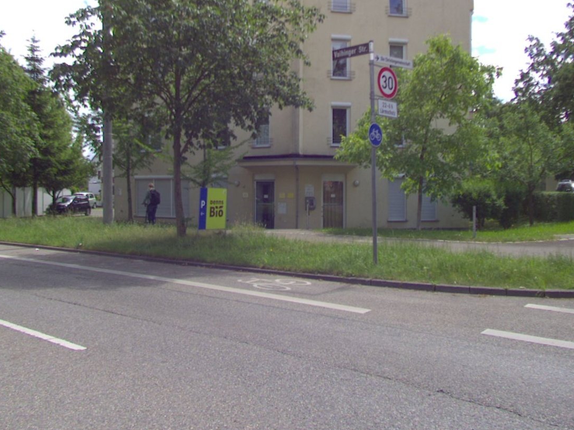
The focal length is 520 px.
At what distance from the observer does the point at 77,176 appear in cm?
3019

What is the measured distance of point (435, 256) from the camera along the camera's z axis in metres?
9.88

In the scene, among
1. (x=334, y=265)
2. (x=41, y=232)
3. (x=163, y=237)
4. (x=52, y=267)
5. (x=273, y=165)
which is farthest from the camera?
(x=273, y=165)

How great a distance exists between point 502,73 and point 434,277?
10166 millimetres

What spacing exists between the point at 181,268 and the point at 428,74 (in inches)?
366

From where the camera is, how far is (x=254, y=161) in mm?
21790

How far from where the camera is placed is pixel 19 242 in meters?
15.7

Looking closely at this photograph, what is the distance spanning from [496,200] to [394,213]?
4525 mm

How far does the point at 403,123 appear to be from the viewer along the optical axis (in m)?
15.7

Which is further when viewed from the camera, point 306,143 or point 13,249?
point 306,143

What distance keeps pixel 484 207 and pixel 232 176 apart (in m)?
10.7

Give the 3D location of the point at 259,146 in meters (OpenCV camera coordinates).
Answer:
(-1.23, -2.97, 23.41)

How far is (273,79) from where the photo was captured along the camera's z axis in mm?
12015

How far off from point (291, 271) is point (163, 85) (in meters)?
6.18

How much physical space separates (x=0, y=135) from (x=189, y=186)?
8.72m

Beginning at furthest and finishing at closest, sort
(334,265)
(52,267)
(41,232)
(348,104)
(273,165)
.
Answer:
(348,104)
(273,165)
(41,232)
(52,267)
(334,265)

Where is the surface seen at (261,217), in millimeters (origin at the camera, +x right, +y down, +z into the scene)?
(-1226, 125, 24496)

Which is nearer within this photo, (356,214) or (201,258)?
(201,258)

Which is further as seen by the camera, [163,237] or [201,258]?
[163,237]

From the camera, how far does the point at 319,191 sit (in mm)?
22834

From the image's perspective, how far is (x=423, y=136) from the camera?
16277mm

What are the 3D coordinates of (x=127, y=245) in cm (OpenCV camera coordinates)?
(-406, 74, 1314)

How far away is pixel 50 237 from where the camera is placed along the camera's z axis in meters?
15.7
